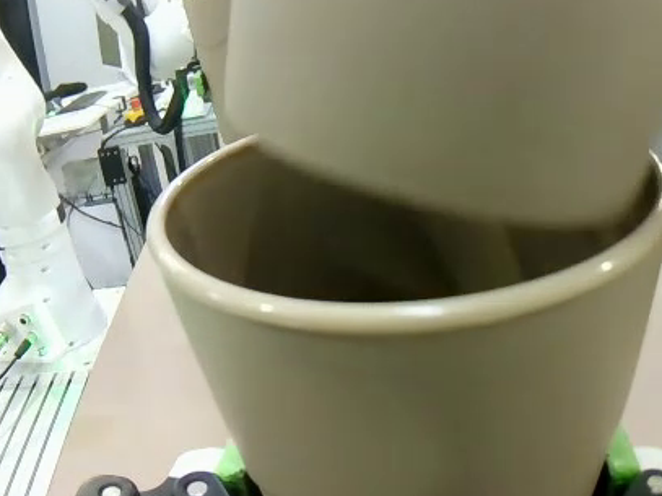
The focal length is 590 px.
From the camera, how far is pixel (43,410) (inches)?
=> 28.2 in
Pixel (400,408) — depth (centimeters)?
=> 6.6 cm
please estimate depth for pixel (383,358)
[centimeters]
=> 6.1 cm
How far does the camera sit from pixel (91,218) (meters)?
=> 2.454 m
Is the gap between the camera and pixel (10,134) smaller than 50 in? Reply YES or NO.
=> YES
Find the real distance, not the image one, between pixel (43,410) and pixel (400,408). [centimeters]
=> 78.8 cm
